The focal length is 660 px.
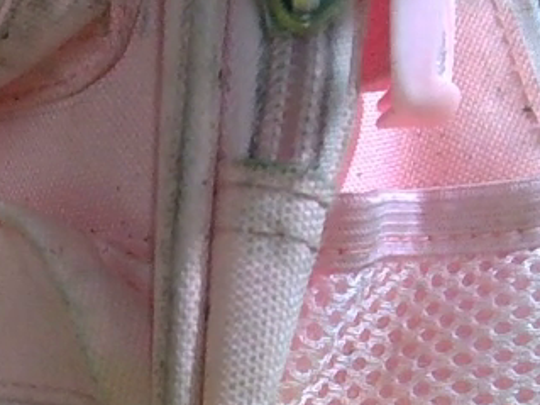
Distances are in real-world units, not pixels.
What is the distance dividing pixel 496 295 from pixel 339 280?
2.1 cm

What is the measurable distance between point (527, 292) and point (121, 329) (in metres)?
0.054

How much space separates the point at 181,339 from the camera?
0.223 feet

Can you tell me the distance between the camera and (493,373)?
0.090m

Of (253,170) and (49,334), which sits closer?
(253,170)

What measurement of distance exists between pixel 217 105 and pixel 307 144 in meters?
0.010

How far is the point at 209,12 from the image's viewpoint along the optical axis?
71mm

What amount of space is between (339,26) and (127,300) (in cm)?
4.2

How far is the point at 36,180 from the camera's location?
0.102m

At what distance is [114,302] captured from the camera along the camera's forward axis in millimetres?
85

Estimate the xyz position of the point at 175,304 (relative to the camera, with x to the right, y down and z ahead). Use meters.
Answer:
(-0.010, 0.011, 0.069)

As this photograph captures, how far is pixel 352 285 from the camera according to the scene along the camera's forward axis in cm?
9.3

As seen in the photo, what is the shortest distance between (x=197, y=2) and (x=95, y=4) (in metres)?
0.028

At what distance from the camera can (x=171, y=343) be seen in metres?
0.068

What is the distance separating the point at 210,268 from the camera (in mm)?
70

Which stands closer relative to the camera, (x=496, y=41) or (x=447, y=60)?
(x=447, y=60)

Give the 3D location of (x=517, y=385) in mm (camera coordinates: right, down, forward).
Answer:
(32, 24, 89)

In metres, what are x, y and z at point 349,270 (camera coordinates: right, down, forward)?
(0.011, 0.009, 0.093)

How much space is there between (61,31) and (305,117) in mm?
43

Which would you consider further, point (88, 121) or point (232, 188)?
point (88, 121)

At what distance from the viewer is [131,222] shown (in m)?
0.093
